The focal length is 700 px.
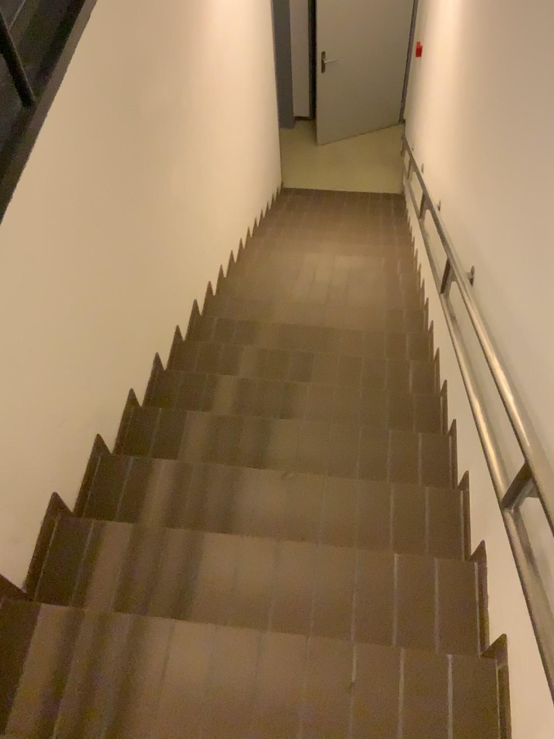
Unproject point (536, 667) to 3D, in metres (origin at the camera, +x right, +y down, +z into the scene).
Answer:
(0.50, 0.57, 1.35)

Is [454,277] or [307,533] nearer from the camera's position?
[307,533]

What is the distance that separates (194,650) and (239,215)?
11.2 ft

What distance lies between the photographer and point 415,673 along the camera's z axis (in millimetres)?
1572

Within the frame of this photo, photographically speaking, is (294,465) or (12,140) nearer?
(12,140)

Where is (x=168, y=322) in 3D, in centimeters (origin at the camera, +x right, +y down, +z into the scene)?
(-49, -21, 311)

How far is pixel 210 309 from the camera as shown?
3.64 meters

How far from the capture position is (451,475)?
7.42 feet

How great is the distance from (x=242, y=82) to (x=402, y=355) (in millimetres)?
2318

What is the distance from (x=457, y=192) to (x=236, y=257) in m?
1.90

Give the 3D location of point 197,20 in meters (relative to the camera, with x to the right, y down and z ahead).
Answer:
(-0.36, -1.58, 3.09)

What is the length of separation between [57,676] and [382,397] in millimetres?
1613

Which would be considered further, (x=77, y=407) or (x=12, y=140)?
(x=77, y=407)

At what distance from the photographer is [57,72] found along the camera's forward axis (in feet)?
5.66

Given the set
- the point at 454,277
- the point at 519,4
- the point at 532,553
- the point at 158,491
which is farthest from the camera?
the point at 454,277

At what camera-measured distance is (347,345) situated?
3276 mm

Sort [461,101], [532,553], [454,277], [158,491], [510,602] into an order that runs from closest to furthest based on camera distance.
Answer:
[532,553], [510,602], [158,491], [454,277], [461,101]

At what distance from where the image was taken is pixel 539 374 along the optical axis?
56.2 inches

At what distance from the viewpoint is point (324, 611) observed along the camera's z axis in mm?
1795

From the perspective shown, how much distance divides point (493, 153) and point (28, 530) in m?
1.70

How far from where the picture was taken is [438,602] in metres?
1.78

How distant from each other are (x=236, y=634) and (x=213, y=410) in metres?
1.18

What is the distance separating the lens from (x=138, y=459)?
2.35 meters
